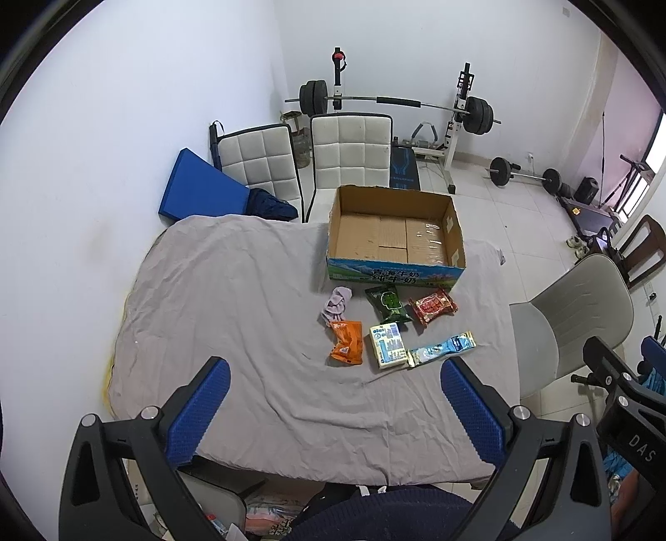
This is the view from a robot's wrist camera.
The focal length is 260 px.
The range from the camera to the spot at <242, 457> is 43.2 cm.
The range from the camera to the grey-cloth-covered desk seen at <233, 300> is 63.3 cm.
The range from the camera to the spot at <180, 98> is 67.6 cm.
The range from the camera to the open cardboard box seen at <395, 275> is 59.2 cm.
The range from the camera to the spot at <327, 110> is 171.1 cm.
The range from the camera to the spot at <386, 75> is 151.1 cm.
